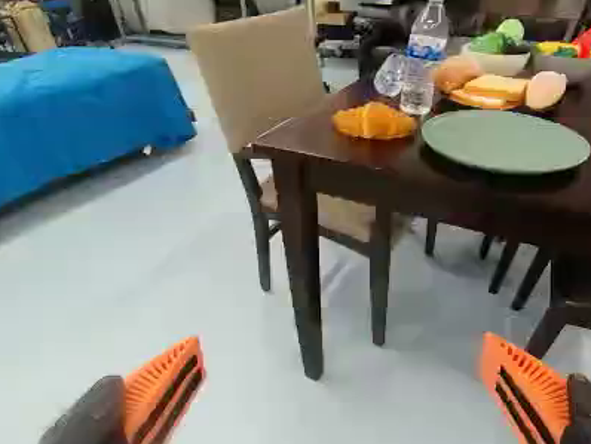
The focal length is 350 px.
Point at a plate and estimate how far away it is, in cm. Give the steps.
Location: (505, 143)
Edge pixels: (421, 134), (590, 150)
Size in the image = √((590 − 421)² + (150 − 134)²) = 170 px
Real size ≈ 25.2 cm
Depth = focal length × real size ÷ size in the image = 350 × 25.2 ÷ 170 = 51.9 cm
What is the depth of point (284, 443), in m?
0.915
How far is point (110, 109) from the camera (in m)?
1.781
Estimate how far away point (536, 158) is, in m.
0.527
